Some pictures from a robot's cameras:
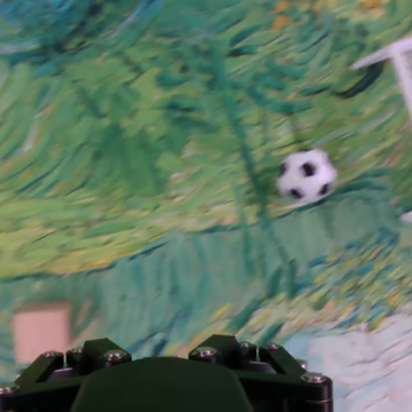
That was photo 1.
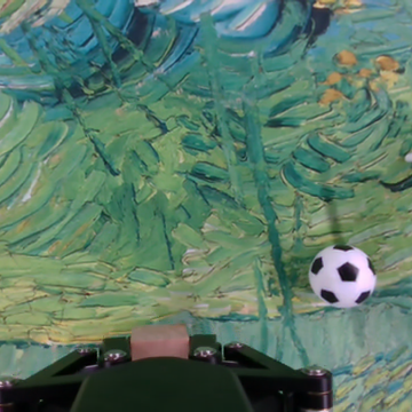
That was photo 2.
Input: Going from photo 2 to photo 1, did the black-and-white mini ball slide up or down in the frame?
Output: Up.
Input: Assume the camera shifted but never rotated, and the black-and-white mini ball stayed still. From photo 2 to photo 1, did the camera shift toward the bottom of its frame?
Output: Yes.
